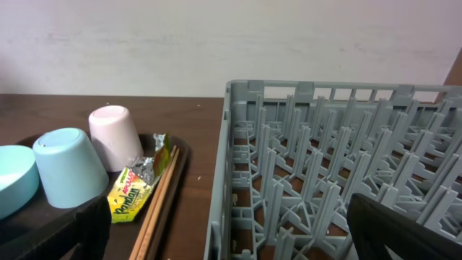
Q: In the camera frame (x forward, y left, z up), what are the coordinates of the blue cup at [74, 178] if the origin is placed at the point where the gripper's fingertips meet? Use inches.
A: (7.5, 7.5, -1.0)
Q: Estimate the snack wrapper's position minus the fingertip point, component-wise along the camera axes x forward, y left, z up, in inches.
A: (8.8, 4.8, -1.2)
